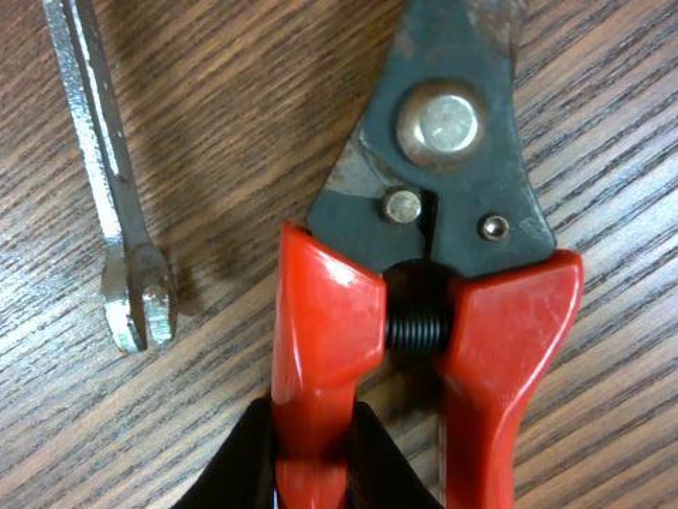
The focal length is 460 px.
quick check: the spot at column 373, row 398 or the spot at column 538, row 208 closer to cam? The spot at column 538, row 208
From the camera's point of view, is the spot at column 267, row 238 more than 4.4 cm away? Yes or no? Yes
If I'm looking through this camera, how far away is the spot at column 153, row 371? 9.4 cm
